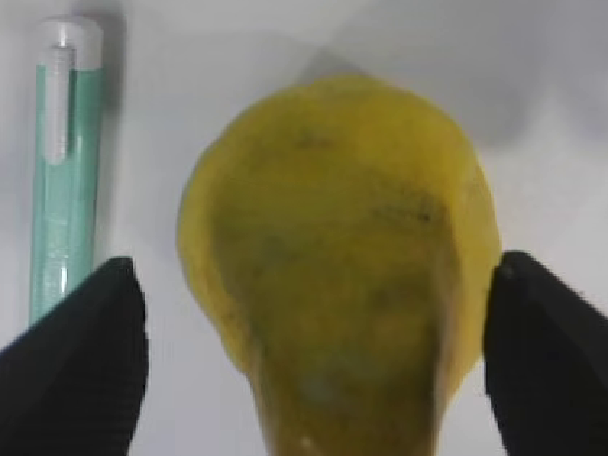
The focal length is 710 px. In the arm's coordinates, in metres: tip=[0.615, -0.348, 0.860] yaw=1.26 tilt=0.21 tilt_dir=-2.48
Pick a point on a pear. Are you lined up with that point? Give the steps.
Pear: at (343, 269)
Where the gripper would land: (309, 275)
Gap right in the image ≈ 0.007 m
Gap up in the image ≈ 0.005 m
Image right, in the arm's axes = (cos(yaw), sin(yaw)) = (cos(1.26), sin(1.26)) = (0.306, 0.952)
Image up, in the arm's axes = (-sin(yaw), cos(yaw)) = (-0.952, 0.306)
Move = gap right × image right + gap up × image up = 0.007 × (0.306, 0.952) + 0.005 × (-0.952, 0.306) = (-0.003, 0.008) m
Goal = tip + move = (0.615, -0.348) + (-0.003, 0.008) = (0.612, -0.340) m
Length of the move = √((-0.003)² + 0.008²) = 0.009 m
Lined up (within 0.02 m)? 0.009 < 0.02, so yes
